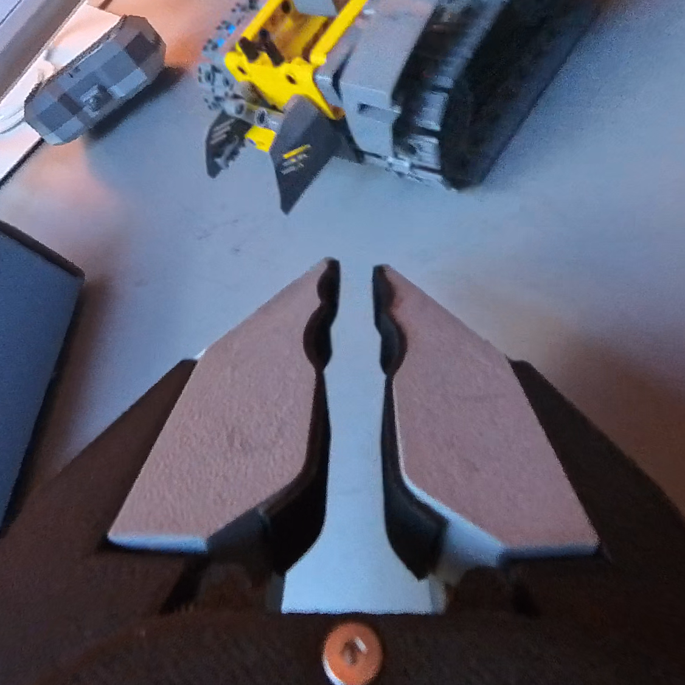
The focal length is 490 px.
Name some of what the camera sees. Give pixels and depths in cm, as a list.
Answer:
- worktop [659, 203]: 15.7 cm

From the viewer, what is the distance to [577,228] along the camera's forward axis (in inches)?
6.54

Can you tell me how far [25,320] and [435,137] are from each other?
0.700 ft

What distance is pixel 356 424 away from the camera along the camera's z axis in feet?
0.577

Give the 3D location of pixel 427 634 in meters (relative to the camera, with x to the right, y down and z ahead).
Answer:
(0.009, 0.030, 0.053)

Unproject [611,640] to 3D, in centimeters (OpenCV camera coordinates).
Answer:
(3.0, 3.3, 5.6)

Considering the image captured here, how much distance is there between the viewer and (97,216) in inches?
12.37

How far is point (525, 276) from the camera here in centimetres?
16.8

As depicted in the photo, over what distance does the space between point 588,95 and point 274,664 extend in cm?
21.4

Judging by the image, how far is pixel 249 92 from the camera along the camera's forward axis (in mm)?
194

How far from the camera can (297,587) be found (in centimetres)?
16.3

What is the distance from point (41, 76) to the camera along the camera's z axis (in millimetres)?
438

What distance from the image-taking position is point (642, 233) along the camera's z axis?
156mm
